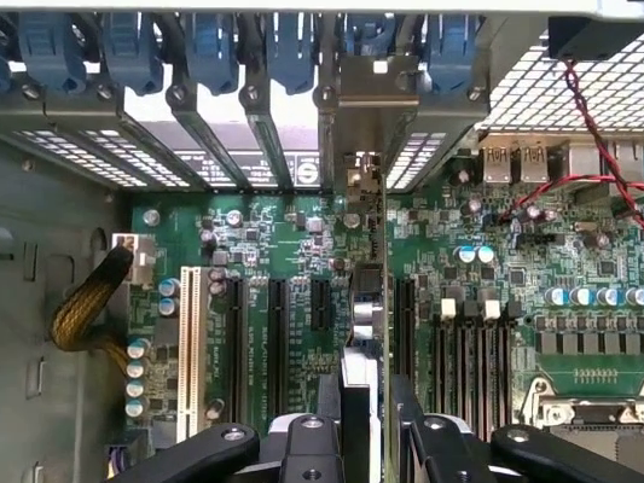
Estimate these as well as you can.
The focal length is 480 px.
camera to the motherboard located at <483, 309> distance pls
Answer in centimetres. 21.9 cm.
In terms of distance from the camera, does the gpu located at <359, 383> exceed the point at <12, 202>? Nope.
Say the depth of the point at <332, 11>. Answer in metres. 0.093 m.
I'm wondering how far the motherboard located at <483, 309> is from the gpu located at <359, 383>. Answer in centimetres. 10.7 cm.
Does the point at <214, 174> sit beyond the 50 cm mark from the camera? Nope.
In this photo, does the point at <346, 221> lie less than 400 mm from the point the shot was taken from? Yep.
